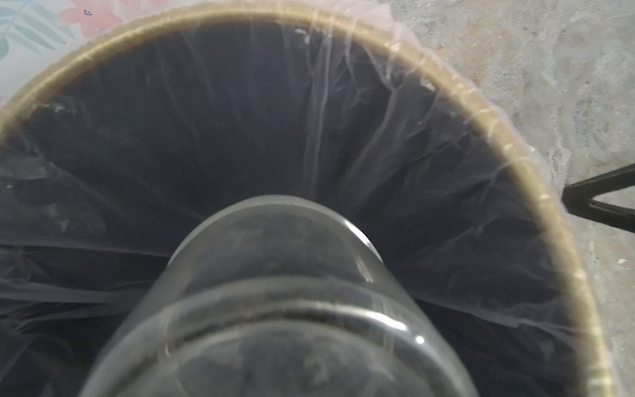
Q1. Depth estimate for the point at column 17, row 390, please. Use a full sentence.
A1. The point at column 17, row 390 appears at a camera distance of 116 millimetres.

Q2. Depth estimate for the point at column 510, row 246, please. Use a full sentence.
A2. The point at column 510, row 246 appears at a camera distance of 110 millimetres.

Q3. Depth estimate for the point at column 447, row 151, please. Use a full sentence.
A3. The point at column 447, row 151 appears at a camera distance of 118 millimetres.

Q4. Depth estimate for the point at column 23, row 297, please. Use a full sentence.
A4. The point at column 23, row 297 appears at a camera distance of 123 millimetres.

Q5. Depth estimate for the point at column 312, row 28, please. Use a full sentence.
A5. The point at column 312, row 28 appears at a camera distance of 114 millimetres.

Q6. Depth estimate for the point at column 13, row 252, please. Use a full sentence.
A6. The point at column 13, row 252 appears at a camera distance of 116 millimetres.

